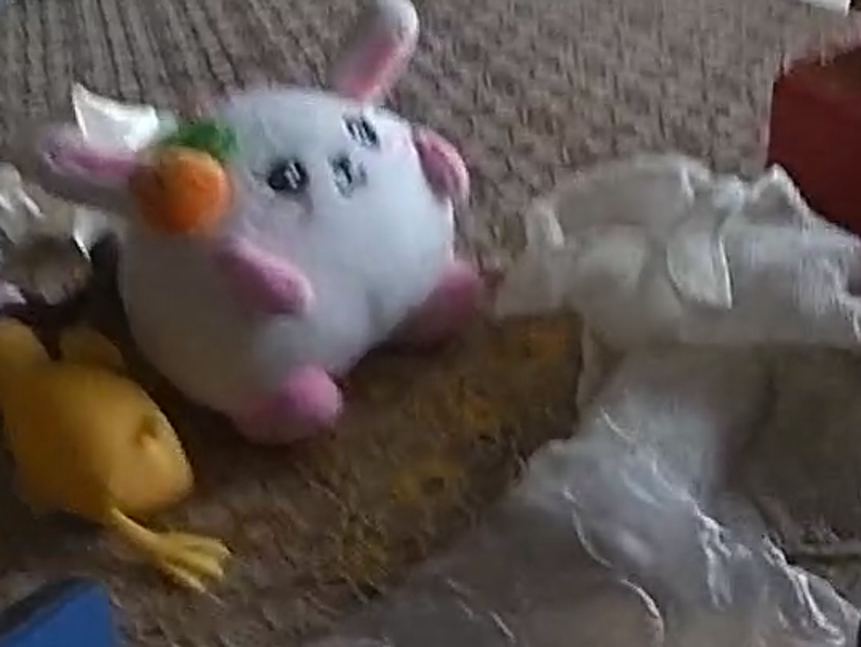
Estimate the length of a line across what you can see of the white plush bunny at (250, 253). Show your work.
Actual size ≈ 10.6 cm
Endpoints: (126, 306), (463, 163)
Size in the image = sqrt((463 - 126)^2 + (306 - 163)^2) = 366 px
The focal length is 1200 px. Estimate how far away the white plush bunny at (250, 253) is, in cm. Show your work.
Depth = focal length * actual size / size in the image = 1200 * 10.6 / 366 = 34.8 cm
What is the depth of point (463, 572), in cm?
27.4
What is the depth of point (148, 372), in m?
0.36
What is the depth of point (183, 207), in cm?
30.0
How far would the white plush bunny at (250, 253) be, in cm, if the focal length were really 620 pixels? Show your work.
Depth = focal length * actual size / size in the image = 620 * 10.6 / 366 = 18.0 cm
